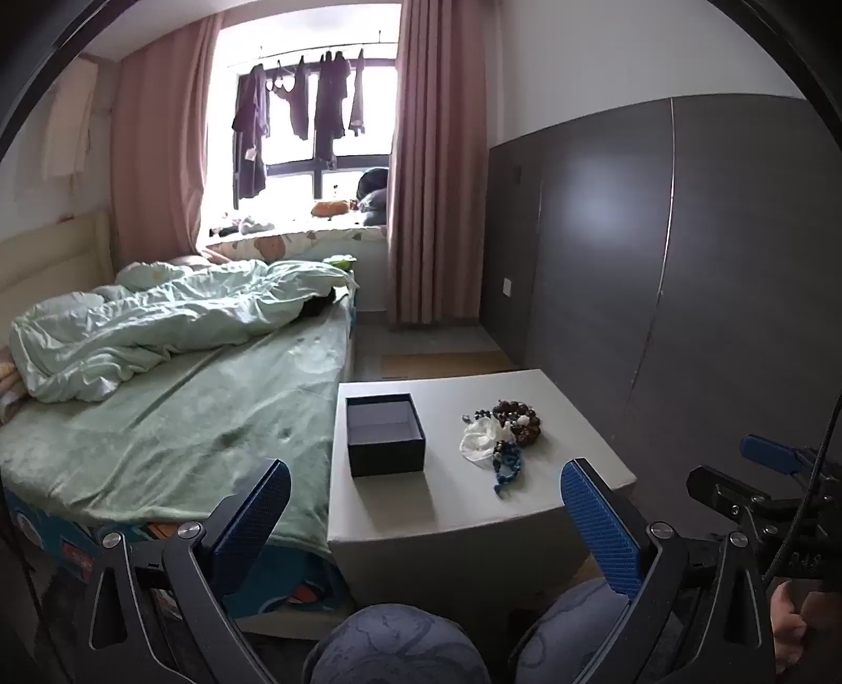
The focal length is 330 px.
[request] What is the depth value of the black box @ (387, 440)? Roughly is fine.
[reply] That's 42 cm.
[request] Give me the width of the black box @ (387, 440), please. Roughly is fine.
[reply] I'd put it at 10 cm.
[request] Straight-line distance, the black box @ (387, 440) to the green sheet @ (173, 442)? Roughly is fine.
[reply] It comes to 38 cm.
